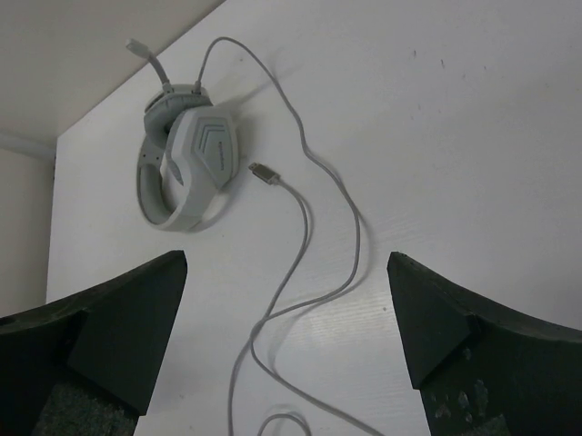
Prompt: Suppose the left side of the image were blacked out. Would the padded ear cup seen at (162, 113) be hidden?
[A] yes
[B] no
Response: A

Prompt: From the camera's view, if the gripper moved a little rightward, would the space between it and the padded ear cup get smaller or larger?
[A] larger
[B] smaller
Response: A

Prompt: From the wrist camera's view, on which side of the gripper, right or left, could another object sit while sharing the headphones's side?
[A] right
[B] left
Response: B

